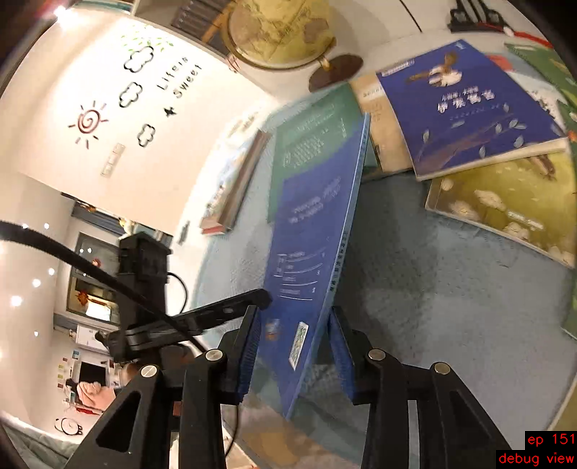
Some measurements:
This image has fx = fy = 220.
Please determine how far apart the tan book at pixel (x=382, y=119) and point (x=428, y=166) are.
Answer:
About 9.5 centimetres
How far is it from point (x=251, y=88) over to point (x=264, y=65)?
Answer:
About 181.8 centimetres
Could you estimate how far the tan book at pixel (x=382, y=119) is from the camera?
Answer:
About 19.5 centimetres
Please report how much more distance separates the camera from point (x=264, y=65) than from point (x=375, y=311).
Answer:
About 15.6 centimetres
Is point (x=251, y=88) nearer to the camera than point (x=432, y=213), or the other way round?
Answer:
Point (x=432, y=213)
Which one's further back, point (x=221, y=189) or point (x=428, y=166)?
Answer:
Point (x=221, y=189)
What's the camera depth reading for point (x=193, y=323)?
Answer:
About 15.5 centimetres
